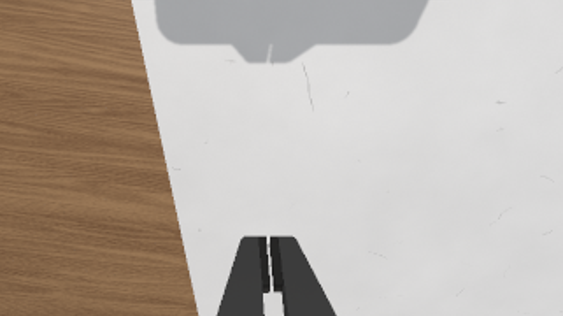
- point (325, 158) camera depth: 8.9 in
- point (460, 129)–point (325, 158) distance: 2.2 in
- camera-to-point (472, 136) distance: 8.8 in
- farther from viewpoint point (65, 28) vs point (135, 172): point (135, 172)
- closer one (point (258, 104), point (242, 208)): point (258, 104)
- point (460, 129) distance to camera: 8.7 in
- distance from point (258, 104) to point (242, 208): 2.2 in
